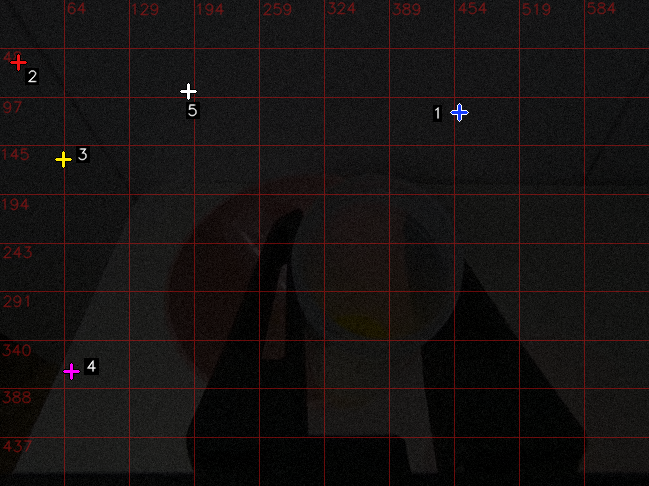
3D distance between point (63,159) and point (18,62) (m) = 0.10
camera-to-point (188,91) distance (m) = 0.31
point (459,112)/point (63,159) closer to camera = point (459,112)
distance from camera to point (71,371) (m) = 0.31
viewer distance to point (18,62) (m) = 0.30
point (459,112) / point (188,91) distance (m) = 0.20
